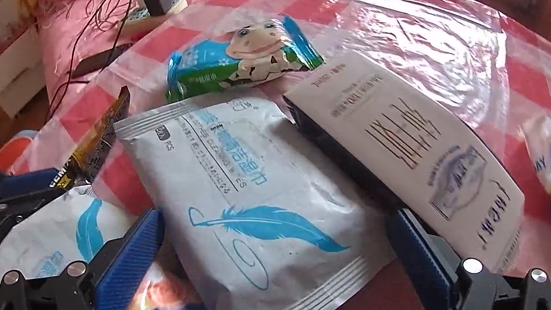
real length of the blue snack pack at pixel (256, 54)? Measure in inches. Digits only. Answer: 4.1
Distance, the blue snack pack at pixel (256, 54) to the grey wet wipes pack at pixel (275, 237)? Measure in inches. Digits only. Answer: 4.6
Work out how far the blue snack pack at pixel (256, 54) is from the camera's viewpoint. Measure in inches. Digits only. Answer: 6.8
